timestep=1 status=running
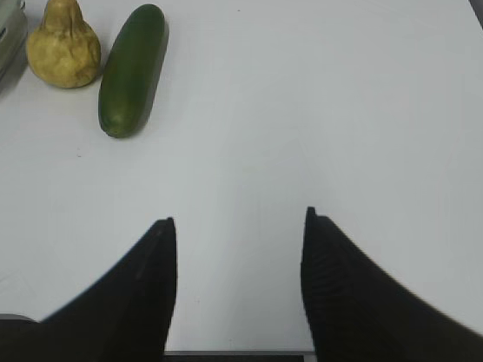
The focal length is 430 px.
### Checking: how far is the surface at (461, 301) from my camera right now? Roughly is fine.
Roughly 32 cm.

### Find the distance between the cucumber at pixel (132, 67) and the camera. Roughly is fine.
Roughly 41 cm.

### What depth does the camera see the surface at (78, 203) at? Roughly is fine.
Roughly 37 cm.

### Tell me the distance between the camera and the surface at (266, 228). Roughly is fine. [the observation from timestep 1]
Roughly 36 cm.

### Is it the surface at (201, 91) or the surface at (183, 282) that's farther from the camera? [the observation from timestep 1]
The surface at (201, 91).

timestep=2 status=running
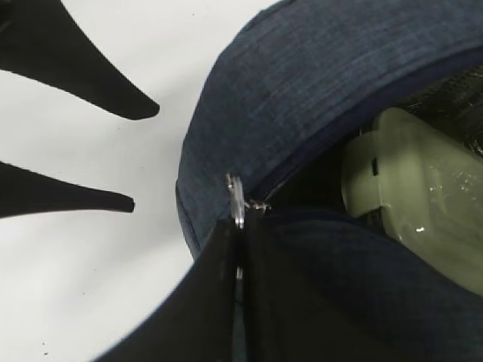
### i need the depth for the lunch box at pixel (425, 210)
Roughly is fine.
Roughly 20 cm.

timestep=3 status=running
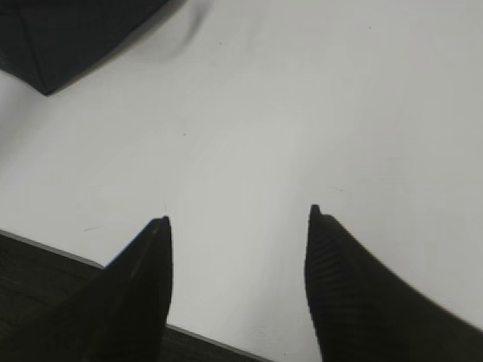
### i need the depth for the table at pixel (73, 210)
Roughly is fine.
Roughly 37 cm.

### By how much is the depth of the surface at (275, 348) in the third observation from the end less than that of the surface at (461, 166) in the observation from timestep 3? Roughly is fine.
8 cm.

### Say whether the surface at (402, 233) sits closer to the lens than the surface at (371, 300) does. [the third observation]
Nope.

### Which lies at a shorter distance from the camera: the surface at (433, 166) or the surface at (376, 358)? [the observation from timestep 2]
The surface at (376, 358).

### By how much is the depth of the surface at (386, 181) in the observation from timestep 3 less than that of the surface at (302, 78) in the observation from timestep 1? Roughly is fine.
7 cm.

